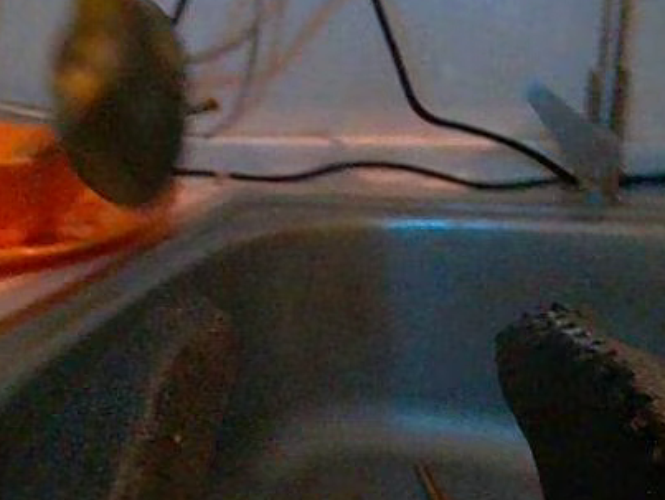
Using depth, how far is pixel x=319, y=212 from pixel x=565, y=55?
20.5 centimetres.
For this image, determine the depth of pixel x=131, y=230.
40.6 centimetres.
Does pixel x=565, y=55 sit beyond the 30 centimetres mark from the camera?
Yes.
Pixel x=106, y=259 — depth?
37.7 centimetres.
